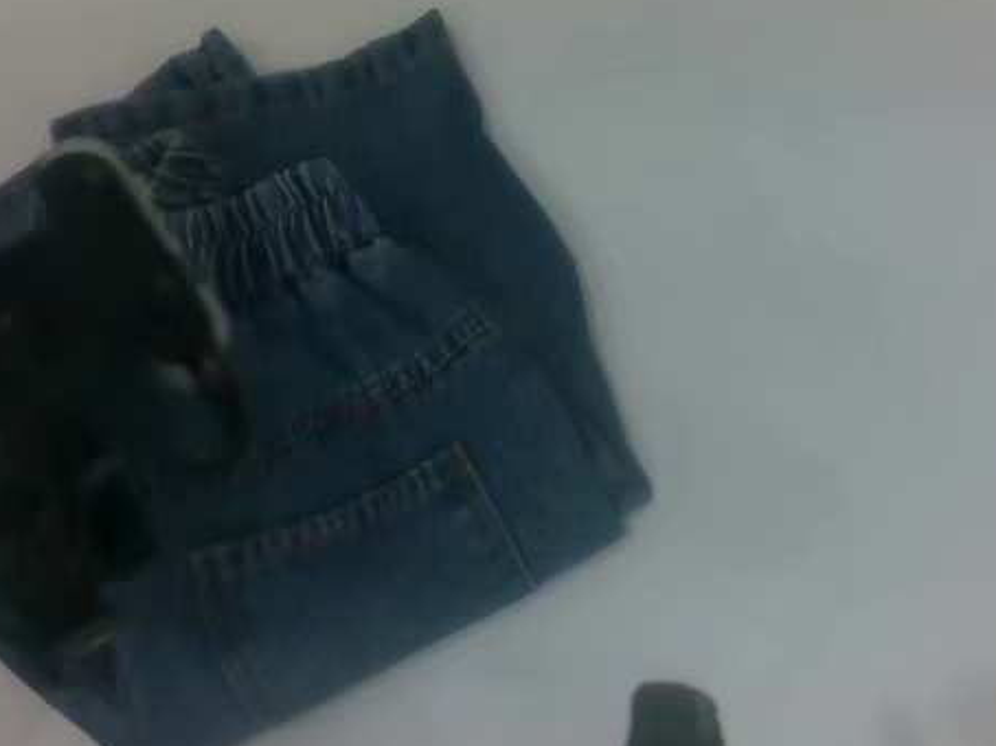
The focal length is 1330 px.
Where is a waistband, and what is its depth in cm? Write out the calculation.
Position in the image: (126, 119)
Edge pixels: (97, 137), (447, 38)
Apparent size = √((447 − 97)² + (137 − 38)²) = 364 px
True size ≈ 16.7 cm
Depth = focal length × true size ÷ apparent size = 1330 × 16.7 ÷ 364 = 61.0 cm
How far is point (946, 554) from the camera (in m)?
0.526
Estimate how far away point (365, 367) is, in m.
0.557
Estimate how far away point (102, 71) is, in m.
0.656
